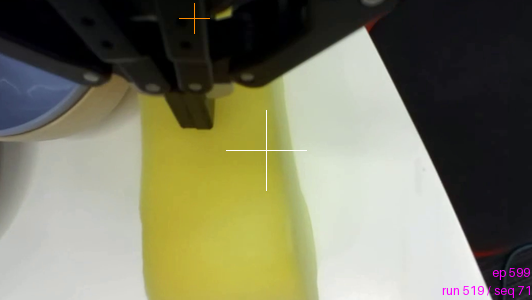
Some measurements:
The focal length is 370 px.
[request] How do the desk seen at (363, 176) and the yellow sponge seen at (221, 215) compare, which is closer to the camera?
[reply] The yellow sponge
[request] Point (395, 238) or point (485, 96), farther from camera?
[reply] Point (485, 96)
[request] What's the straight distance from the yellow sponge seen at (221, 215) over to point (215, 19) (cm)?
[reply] ~8.1 cm
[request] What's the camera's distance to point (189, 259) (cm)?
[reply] ~16.1 cm
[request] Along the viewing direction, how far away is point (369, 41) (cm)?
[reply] ~29.0 cm
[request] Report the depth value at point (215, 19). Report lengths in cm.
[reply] ~12.5 cm
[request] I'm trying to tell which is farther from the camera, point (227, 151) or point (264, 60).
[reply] Point (227, 151)
